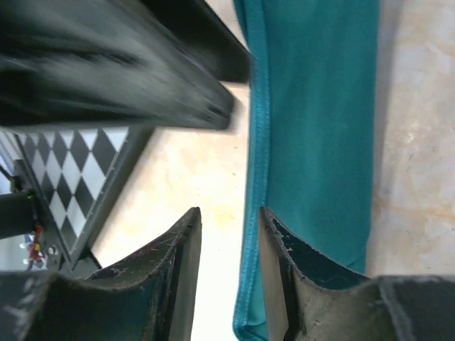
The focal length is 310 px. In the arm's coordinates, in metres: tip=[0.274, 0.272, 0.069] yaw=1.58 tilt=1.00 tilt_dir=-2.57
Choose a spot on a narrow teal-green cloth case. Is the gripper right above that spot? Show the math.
Narrow teal-green cloth case: at (310, 35)
Going straight down, the gripper lands at: (281, 201)
Error right in the picture ≈ 0.019 m
Error up in the picture ≈ 0.091 m
Picture right, in the arm's axes = (cos(yaw), sin(yaw)) = (cos(1.58), sin(1.58)) = (-0.009, 1.000)
Picture up, in the arm's axes = (-sin(yaw), cos(yaw)) = (-1.000, -0.009)
Move = error right · picture right + error up · picture up = 0.019 · (-0.009, 1.000) + 0.091 · (-1.000, -0.009) = (-0.091, 0.018) m
Target = tip + move = (0.274, 0.272) + (-0.091, 0.018) = (0.183, 0.290) m
Distance to move = √((-0.091)² + 0.018²) = 0.093 m
Lined up (within 0.02 m)? 0.093 ≥ 0.02, so no
